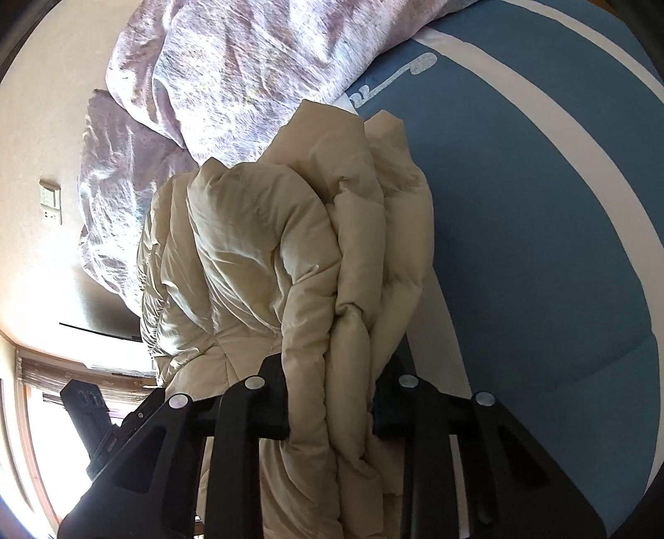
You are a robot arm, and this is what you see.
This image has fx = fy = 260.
Operator: What's the depth to the spot at pixel (347, 335)?
Robot: ~7.9 centimetres
Operator: What's the distance from my viewpoint to the spot at pixel (381, 275)?
Robot: ~8.6 centimetres
Operator: Locate the bunched jacket and estimate the distance from the camera (centimeters). Write "skip" for anything that's not in the picture.
Robot: (291, 257), 9.3 centimetres
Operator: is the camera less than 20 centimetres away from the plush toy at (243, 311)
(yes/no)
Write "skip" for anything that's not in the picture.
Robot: skip
